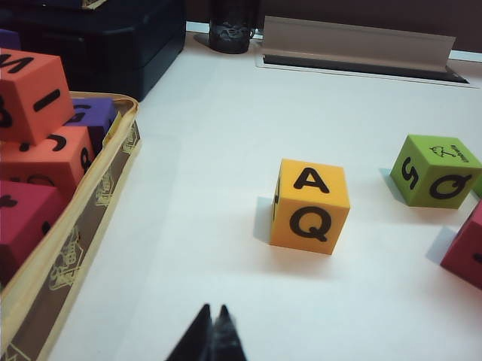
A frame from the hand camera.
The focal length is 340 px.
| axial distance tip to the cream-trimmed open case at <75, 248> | 4.3 inches. |
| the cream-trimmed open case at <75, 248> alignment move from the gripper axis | Left 4.1 inches / down 2.7 inches. |
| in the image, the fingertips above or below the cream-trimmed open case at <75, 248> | Below. |
